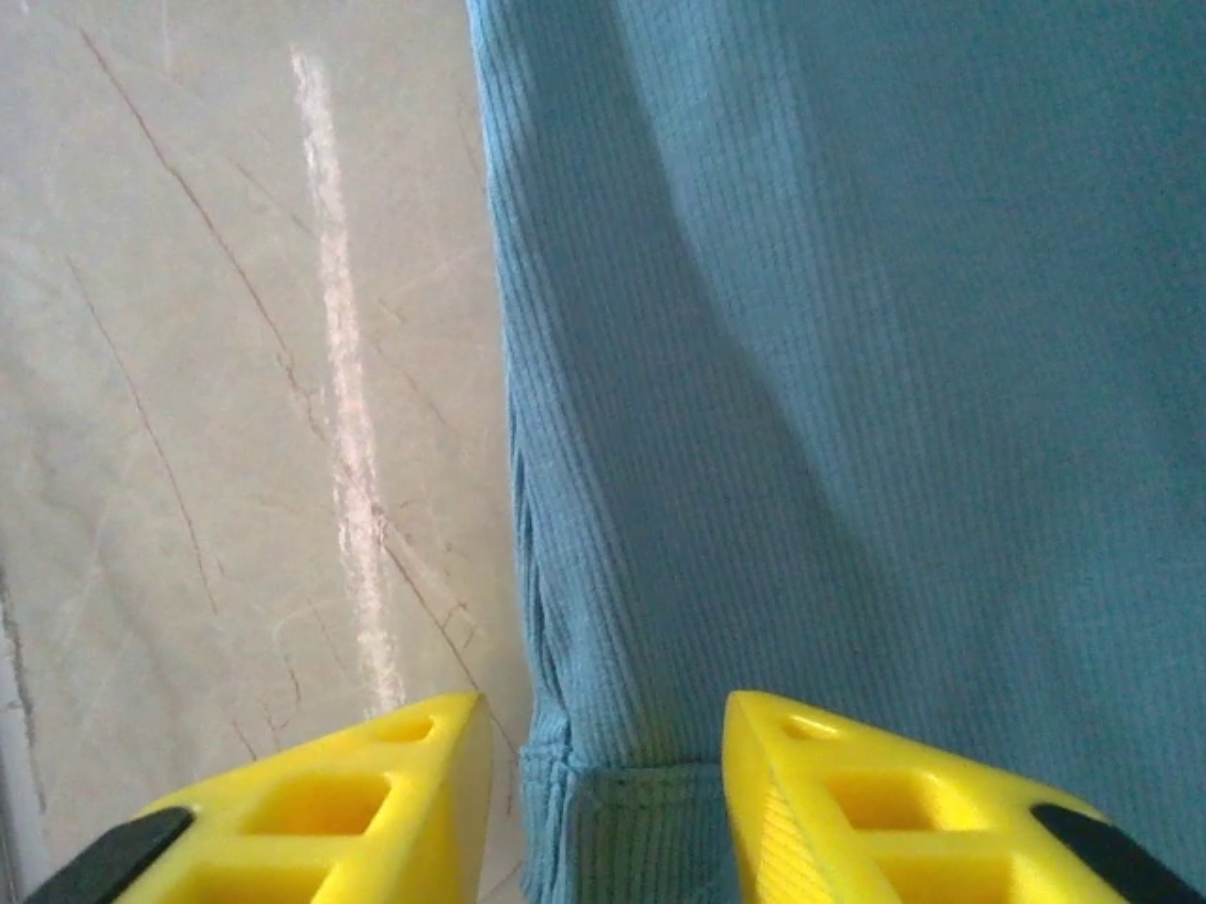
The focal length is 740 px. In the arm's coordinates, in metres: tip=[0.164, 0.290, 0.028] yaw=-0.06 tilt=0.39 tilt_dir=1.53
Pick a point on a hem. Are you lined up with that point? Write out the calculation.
Hem: pixel (624, 810)
Spot straight below the gripper: (606, 714)
Gap right in the image ≈ 0.002 m
Gap up in the image ≈ -0.013 m
Image right, in the arm's axes = (cos(yaw), sin(yaw)) = (cos(-0.06), sin(-0.06)) = (0.998, -0.060)
Image up, in the arm's axes = (-sin(yaw), cos(yaw)) = (0.060, 0.998)
Move = gap right × image right + gap up × image up = 0.002 × (0.998, -0.060) + (-0.013) × (0.060, 0.998) = (0.001, -0.013) m
Target = tip + move = (0.164, 0.290) + (0.001, -0.013) = (0.165, 0.277) m
Distance to move = √(0.001² + (-0.013)²) = 0.013 m
Lined up (within 0.02 m)? 0.013 < 0.02, so yes
